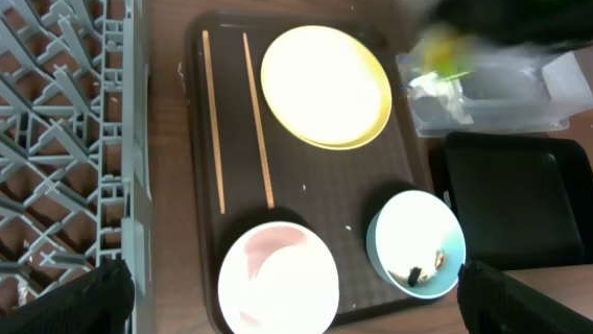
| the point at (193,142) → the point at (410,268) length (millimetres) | 300 |
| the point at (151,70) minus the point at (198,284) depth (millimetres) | 55 |
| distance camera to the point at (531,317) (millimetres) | 66 |
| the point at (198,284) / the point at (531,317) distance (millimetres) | 334 |
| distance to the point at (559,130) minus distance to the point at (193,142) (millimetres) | 189 |
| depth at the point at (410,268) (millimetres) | 413 |
